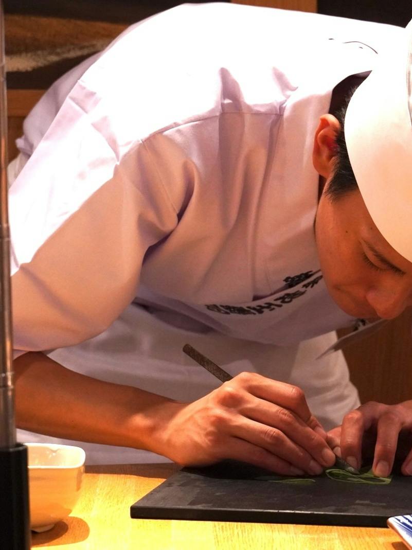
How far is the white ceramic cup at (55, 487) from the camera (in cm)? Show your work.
Edges: (39, 443), (43, 532)
Real size: about 7.2 cm
Apparent size = sqrt((43 - 39)^2 + (532 - 443)^2) = 89 px
Focal length: about 2130 px
Distance = focal length * real size / apparent size = 2130 * 7.2 / 89 = 172.3 cm
